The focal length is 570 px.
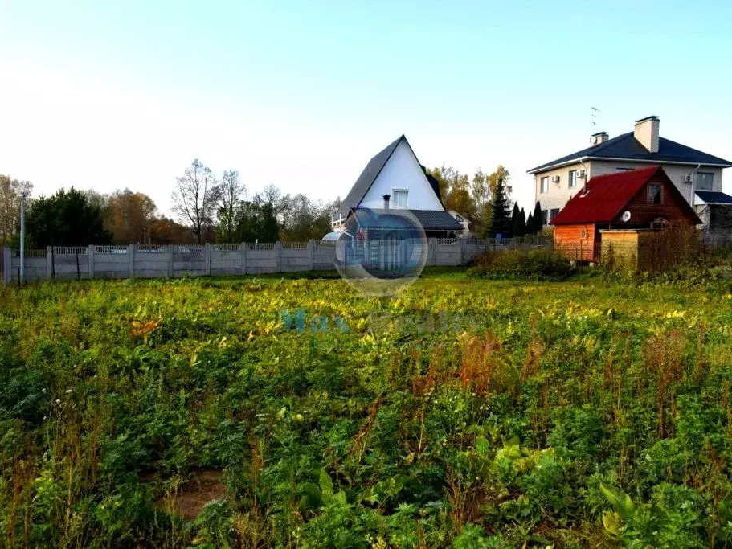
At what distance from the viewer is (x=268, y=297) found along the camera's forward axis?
42.4 ft

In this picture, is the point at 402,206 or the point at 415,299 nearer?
the point at 415,299

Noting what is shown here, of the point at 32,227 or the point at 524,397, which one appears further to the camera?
the point at 32,227

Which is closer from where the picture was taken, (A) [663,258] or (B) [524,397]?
(B) [524,397]

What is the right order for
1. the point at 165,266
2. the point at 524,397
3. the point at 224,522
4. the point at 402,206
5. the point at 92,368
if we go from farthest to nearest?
the point at 402,206 → the point at 165,266 → the point at 92,368 → the point at 524,397 → the point at 224,522

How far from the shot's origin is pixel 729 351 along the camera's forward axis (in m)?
6.49

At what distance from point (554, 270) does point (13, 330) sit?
17419 millimetres

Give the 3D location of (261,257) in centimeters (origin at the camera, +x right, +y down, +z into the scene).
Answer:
(-434, -70, 2375)

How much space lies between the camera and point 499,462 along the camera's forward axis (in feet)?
12.4

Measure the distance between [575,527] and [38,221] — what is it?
27.9 m

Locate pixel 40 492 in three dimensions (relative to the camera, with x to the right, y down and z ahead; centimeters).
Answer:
(-184, 123, 326)

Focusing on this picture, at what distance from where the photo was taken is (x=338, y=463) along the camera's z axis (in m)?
3.91

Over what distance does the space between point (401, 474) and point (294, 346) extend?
368 cm

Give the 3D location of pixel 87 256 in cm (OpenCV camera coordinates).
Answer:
(-1020, -68, 2104)

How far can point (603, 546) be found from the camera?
2.90 m

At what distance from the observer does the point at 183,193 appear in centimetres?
4704

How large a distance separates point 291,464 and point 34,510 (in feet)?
4.78

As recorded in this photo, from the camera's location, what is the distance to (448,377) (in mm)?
5617

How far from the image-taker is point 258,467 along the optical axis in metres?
3.59

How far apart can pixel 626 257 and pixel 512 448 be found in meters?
17.6

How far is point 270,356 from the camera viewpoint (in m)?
6.68

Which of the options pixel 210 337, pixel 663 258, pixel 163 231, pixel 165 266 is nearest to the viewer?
pixel 210 337

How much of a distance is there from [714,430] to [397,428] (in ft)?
7.81
